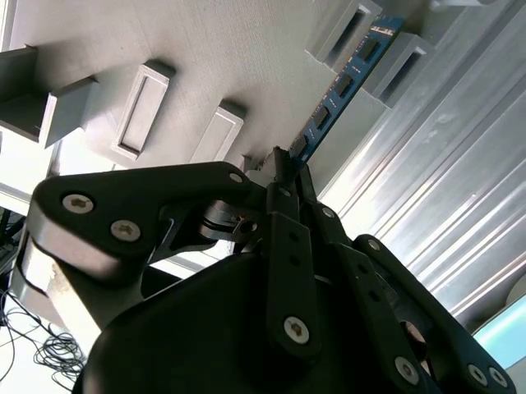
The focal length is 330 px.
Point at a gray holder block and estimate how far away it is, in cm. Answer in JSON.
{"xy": [409, 52], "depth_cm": 16.2}
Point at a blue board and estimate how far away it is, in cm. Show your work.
Location: (384, 29)
Edges: (294, 162), (392, 18)
Size in pixels = √((392 − 294)² + (162 − 18)²) = 174 px
True size ≈ 7.5 cm
Depth = focal length × true size ÷ size in pixels = 330 × 7.5 ÷ 174 = 14.2 cm
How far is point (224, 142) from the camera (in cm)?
19.9
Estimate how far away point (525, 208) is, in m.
0.243
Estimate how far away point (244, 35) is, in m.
0.178
